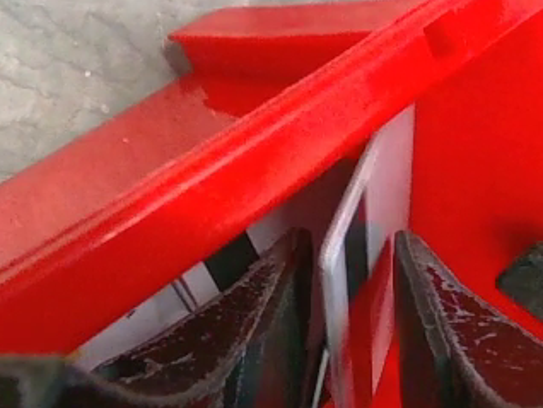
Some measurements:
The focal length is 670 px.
**Question:** Which is farther away in this picture, the spot at (65, 325) or the spot at (521, 311)?
**Answer:** the spot at (521, 311)

**Question:** Is the spot at (482, 181) farther from the camera than the spot at (210, 367)? Yes or no?
**Answer:** yes

**Question:** What's the distance to the spot at (347, 19) from the camera position? No need to be exact.
**Answer:** 4in

**Question:** How far into the scene is the spot at (364, 106), counting from the camera? No need to be exact.
**Answer:** 3in

